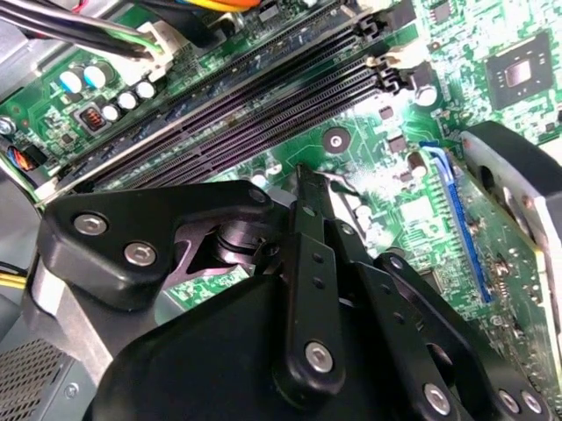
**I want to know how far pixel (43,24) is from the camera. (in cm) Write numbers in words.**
eight centimetres

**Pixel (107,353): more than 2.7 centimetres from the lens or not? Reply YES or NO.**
YES

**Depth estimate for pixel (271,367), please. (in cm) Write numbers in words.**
seven centimetres

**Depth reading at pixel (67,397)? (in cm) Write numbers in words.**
fourteen centimetres

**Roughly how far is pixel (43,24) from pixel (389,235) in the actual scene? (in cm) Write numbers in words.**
sixteen centimetres

